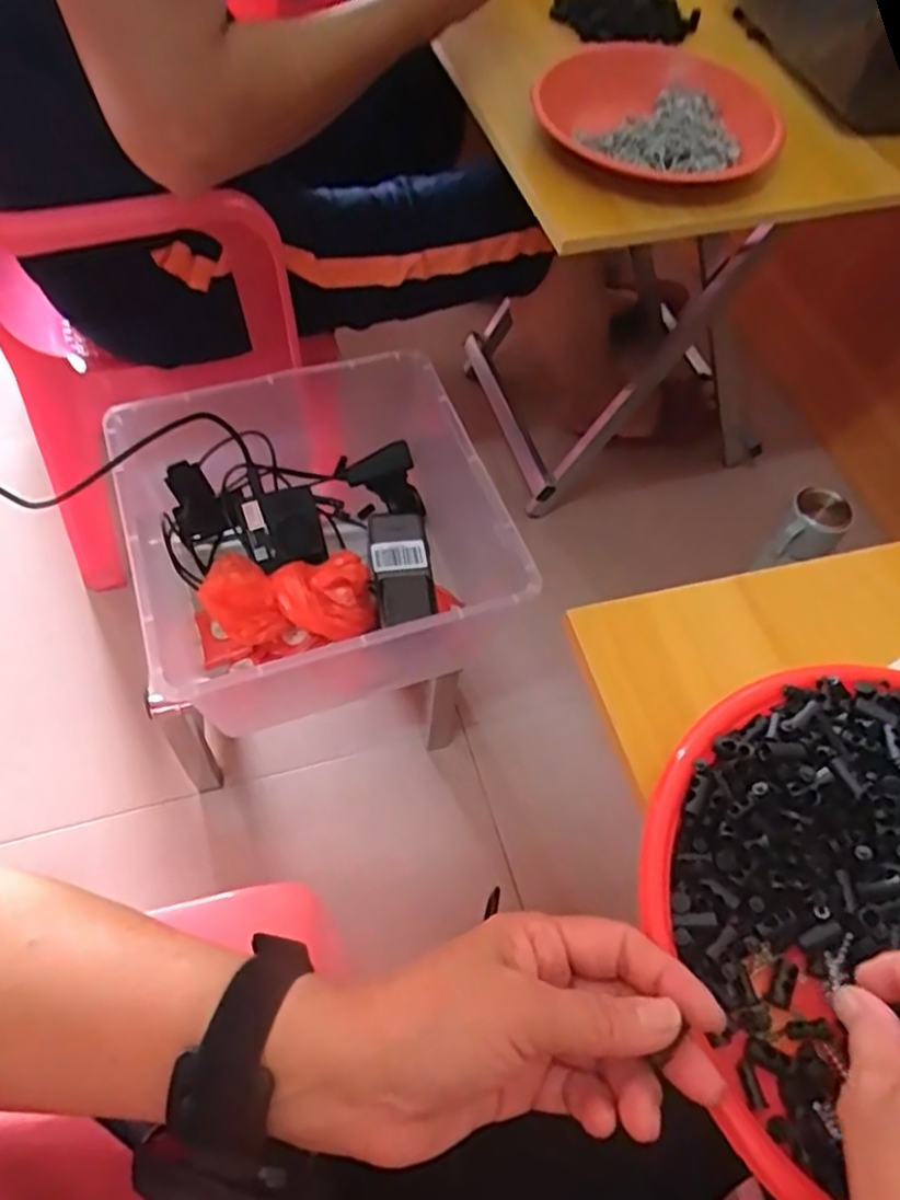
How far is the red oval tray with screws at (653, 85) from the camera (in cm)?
62.0
